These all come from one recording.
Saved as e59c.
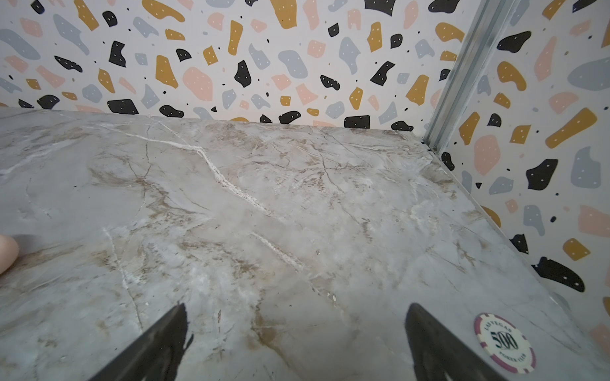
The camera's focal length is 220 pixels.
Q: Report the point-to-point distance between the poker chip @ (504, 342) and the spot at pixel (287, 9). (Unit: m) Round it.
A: Around 0.48 m
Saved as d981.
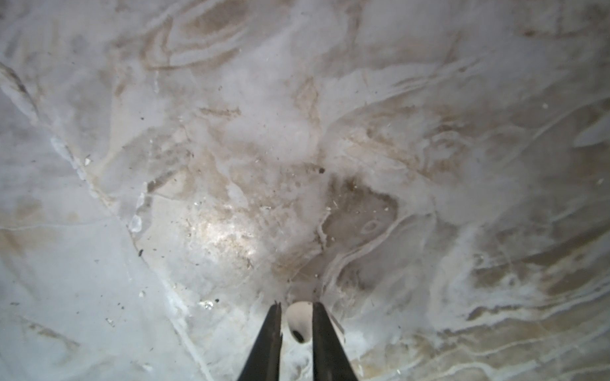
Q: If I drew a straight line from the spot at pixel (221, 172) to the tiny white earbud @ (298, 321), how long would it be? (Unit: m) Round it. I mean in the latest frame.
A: Around 0.07 m
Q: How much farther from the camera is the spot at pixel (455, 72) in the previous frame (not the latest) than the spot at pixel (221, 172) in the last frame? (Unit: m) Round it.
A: 0.32 m
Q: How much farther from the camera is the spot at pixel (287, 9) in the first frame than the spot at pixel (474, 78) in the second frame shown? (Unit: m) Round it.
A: 0.28 m
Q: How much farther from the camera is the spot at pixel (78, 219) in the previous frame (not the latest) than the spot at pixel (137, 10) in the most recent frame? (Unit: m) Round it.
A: 0.15 m
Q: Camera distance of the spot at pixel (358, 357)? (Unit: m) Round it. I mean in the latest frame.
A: Around 0.12 m
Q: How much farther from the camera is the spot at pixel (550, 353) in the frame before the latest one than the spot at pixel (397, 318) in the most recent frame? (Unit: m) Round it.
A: 0.07 m
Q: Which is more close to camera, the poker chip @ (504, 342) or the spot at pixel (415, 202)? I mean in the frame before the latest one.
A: The poker chip @ (504, 342)
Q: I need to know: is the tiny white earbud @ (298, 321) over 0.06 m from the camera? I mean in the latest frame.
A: Yes
